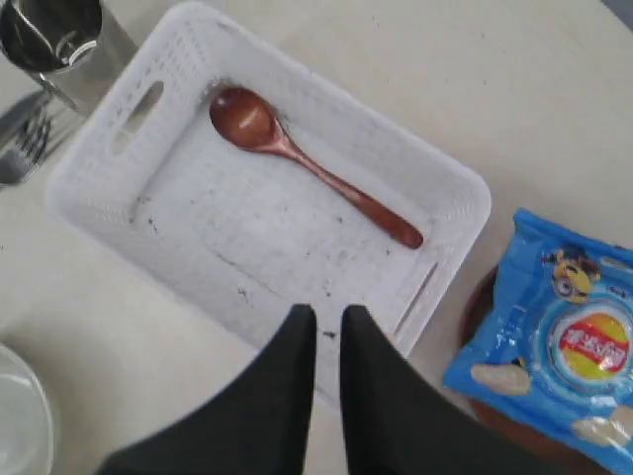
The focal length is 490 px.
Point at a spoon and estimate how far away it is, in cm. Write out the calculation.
Location: (244, 119)
Opposite edges: (215, 97), (415, 247)
Apparent span = sqrt((415 - 215)^2 + (247 - 97)^2) = 250 px
Physical span: about 17.7 cm
Distance from the camera = focal length * physical span / apparent span = 490 * 17.7 / 250 = 34.7 cm
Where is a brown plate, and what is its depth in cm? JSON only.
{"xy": [546, 447], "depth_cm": 32.6}
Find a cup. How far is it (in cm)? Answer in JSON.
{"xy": [69, 44], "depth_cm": 32.6}
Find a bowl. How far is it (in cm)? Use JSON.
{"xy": [27, 434], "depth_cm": 33.7}
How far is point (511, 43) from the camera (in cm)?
37.8
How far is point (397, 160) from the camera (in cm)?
30.9
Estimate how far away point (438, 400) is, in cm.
7.7
